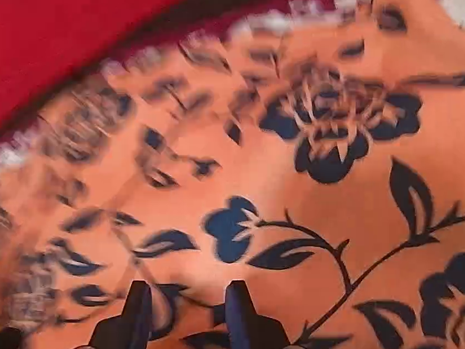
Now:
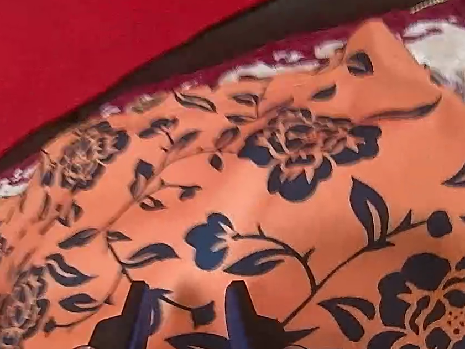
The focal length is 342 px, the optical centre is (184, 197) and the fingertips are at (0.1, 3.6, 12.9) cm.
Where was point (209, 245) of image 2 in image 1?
[230, 233]
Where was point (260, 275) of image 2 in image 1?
[285, 269]
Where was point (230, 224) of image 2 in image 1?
[254, 209]
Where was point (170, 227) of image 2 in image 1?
[185, 210]
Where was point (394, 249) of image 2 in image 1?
[438, 245]
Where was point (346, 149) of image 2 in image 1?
[383, 122]
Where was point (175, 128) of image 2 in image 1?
[185, 91]
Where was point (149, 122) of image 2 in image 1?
[155, 83]
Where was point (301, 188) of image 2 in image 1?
[333, 168]
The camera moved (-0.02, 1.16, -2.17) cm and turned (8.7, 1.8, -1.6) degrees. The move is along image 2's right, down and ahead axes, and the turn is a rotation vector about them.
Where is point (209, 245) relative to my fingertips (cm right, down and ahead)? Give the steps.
Same point in image 1: (230, 233)
Lens distortion: small
Without the rotation = (230, 233) rotated by (-8.7, -1.8, 1.6) degrees = (218, 288)
Parallax in y = 288 − 245 = 43 px
Pixels from centre = 288 − 197 = 91 px
Depth = (focal length × move down − pixels from centre × move ahead) ÷ parallax = (342 × 1.16 − 91 × (-2.17)) ÷ 43 = (396.72 − (-197.47)) ÷ 43 = 594.19 ÷ 43 = 13.8 cm
Right of the camera = (x − centre x) × depth ÷ focal length = (209 − 184) × 13.8 ÷ 342 = 1.0 cm
Down from the camera = (y − centre y) × depth ÷ focal length = (245 − 197) × 13.8 ÷ 342 = 1.9 cm
Offset = (right, down, depth) − fingertips = (1.0, 1.9, 13.8) − (0.1, 3.6, 12.9) = (0.9, -1.7, 0.9) cm
Would closing now pinch that exact spot? maybe
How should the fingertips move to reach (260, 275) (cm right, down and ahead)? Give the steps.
Same point in image 1: (285, 269)
Lens distortion: small
Without the rotation = (285, 269) rotated by (-8.7, -1.8, 1.6) degrees = (275, 327)
Parallax in y = 327 − 275 = 52 px
Pixels from centre = 327 − 197 = 130 px
Depth = (focal length × move down − pixels from centre × move ahead) ÷ parallax = (342 × 1.16 − 130 × (-2.17)) ÷ 52 = (396.72 − (-282.1)) ÷ 52 = 678.82 ÷ 52 = 13.1 cm
Right of the camera = (x − centre x) × depth ÷ focal length = (260 − 184) × 13.1 ÷ 342 = 2.9 cm
Down from the camera = (y − centre y) × depth ÷ focal length = (275 − 197) × 13.1 ÷ 342 = 3.0 cm
Offset = (right, down, depth) − fingertips = (2.9, 3.0, 13.1) − (0.1, 3.6, 12.9) = (2.8, -0.6, 0.2) cm
Would closing now pinch that exact spot? maybe
